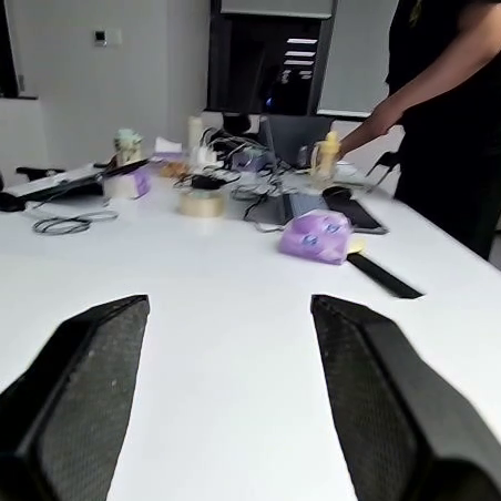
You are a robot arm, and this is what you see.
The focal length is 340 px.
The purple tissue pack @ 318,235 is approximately 11 centimetres in width.
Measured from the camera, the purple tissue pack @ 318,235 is 58 centimetres away.
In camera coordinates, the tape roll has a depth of 78 centimetres.
